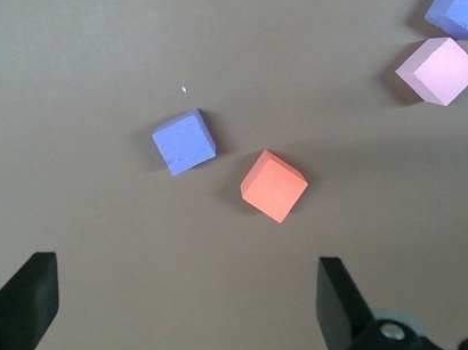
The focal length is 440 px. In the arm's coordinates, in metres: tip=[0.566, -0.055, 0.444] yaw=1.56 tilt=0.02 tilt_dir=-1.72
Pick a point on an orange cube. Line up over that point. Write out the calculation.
Orange cube: at (272, 186)
Spot straight below the gripper: (216, 129)
Error right in the image ~ 0.072 m
Error up in the image ~ -0.067 m
Image right, in the arm's axes = (cos(yaw), sin(yaw)) = (cos(1.56), sin(1.56)) = (0.011, 1.000)
Image up, in the arm's axes = (-sin(yaw), cos(yaw)) = (-1.000, 0.011)
Move = error right * image right + error up * image up = 0.072 * (0.011, 1.000) + (-0.067) * (-1.000, 0.011) = (0.068, 0.071) m
Target = tip + move = (0.566, -0.055) + (0.068, 0.071) = (0.634, 0.016) m
Length of the move = sqrt(0.068**2 + 0.071**2) = 0.098 m
Lined up already (within 0.02 m)? 0.098 >= 0.02, so no
